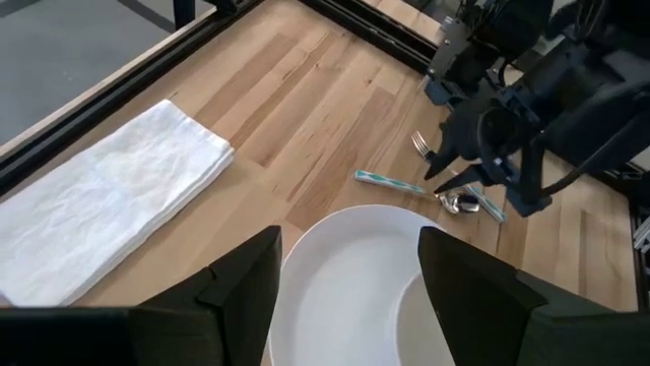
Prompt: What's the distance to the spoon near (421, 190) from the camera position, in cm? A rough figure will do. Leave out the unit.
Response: 46

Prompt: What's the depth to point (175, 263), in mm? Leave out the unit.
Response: 327

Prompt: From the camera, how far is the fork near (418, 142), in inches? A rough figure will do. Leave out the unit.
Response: 20

